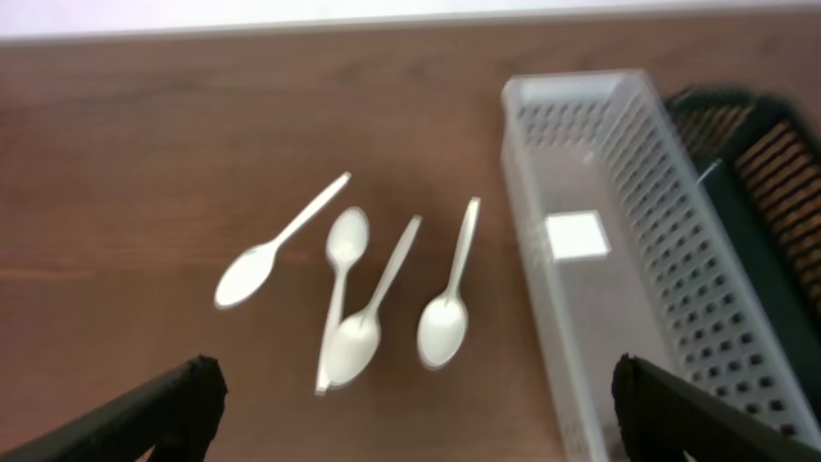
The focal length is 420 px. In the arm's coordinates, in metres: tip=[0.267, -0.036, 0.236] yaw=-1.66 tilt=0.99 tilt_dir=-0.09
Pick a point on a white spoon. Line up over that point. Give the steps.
White spoon: pixel (354, 340)
Spot straight below the gripper: (410, 446)
Error right in the image ~ -0.046 m
Error up in the image ~ 0.076 m
Image right, in the arm's axes = (cos(yaw), sin(yaw)) = (cos(-1.66), sin(-1.66)) = (-0.089, -0.996)
Image up, in the arm's axes = (-sin(yaw), cos(yaw)) = (0.996, -0.089)
Move = error right * image right + error up * image up = -0.046 * (-0.089, -0.996) + 0.076 * (0.996, -0.089) = (0.080, 0.039) m
New position = tip + move = (0.267, -0.036) + (0.080, 0.039) = (0.347, 0.003) m
Length of the move = sqrt(0.080**2 + 0.039**2) = 0.089 m
Already lined up (within 0.02 m)? 0.089 >= 0.02, so no
